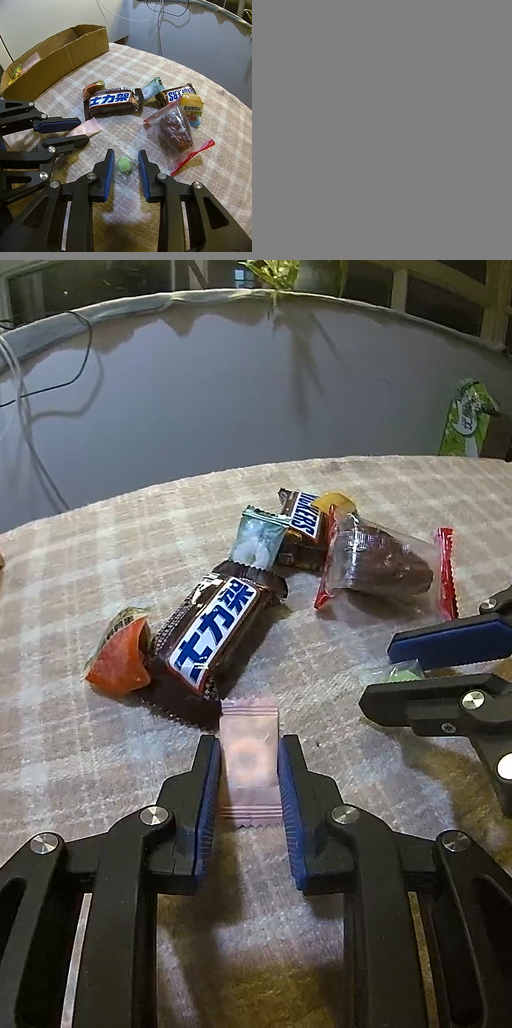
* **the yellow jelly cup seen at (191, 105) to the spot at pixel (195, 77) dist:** 10.1cm
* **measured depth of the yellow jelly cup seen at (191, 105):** 13.6cm
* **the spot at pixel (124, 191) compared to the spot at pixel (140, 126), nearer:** The spot at pixel (124, 191)
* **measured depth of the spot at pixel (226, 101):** 16.5cm
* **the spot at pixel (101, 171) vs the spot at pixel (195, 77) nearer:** The spot at pixel (101, 171)
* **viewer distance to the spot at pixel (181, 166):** 10.9cm
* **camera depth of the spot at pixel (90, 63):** 22.4cm
